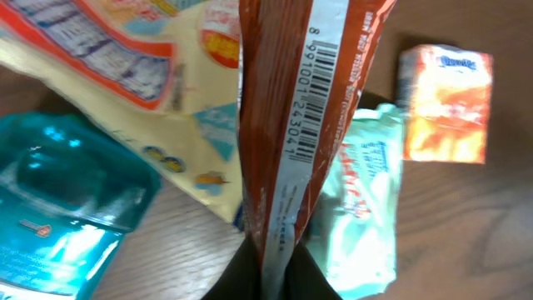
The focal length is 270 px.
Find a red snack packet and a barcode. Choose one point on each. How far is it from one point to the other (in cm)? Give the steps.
Red snack packet: pixel (310, 38), depth ≈ 6.4 cm
Barcode: pixel (313, 98), depth ≈ 6.5 cm
Gap across the image ≈ 1.4 cm
Depth gap = 6.5 − 6.4 = 0.1 cm
Straight-line distance = √(gap across the image² + depth gap²) = √(1.4² + 0.1²) = 1.4 cm
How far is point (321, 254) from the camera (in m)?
0.137
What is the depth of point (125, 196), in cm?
13.1
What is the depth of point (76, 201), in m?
0.121
